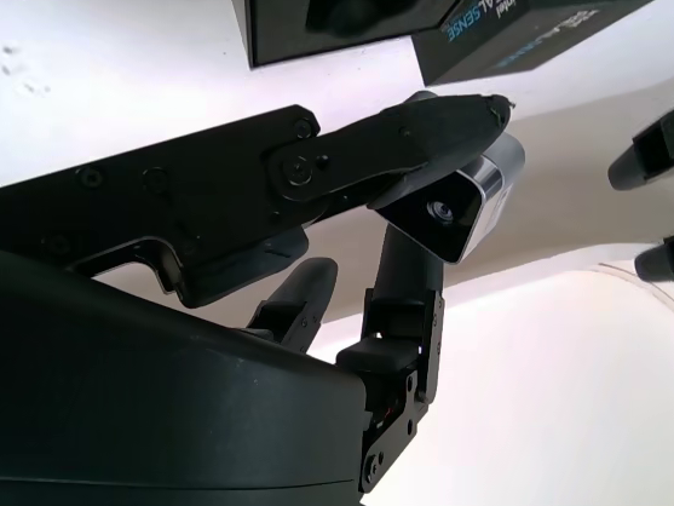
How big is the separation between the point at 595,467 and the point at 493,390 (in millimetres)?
389

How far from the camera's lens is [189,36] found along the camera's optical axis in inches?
8.71

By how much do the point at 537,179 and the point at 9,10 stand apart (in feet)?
3.229

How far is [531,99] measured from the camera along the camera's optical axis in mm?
715

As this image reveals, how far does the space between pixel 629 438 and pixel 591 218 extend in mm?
608

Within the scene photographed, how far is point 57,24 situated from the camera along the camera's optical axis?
0.186 metres

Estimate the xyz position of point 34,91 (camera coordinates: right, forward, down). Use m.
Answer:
(-0.148, 0.230, -0.079)

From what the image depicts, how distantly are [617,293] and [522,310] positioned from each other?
0.813 ft

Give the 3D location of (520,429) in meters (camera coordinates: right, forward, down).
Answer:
(0.443, 1.141, 0.424)

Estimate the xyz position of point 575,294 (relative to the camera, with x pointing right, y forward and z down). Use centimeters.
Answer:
(55.8, 111.2, 9.8)

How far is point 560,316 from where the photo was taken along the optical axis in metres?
1.112

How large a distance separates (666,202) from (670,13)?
70.3 cm

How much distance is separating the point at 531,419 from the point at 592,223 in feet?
1.591

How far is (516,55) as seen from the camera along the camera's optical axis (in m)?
0.288

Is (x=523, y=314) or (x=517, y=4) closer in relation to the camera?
(x=517, y=4)

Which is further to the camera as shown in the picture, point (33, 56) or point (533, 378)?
point (533, 378)

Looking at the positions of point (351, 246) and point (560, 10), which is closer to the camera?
point (560, 10)

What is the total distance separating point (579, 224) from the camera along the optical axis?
3.407 feet

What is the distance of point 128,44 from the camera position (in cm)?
21.3

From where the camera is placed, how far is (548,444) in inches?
45.93

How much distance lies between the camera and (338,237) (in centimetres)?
92.7
